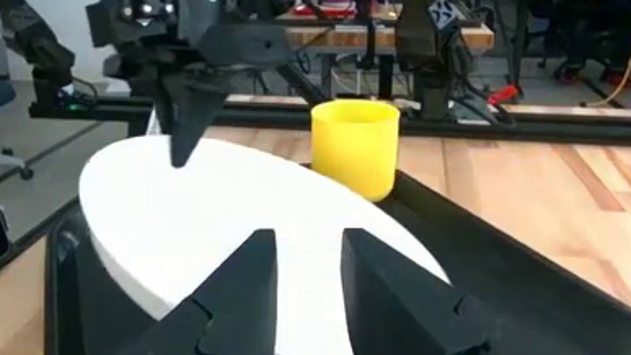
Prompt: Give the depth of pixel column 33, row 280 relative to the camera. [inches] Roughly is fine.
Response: The camera is 16 in from pixel column 33, row 280.

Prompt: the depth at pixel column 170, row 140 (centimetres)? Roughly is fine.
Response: Close to 40 cm.

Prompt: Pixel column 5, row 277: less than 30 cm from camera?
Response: nope

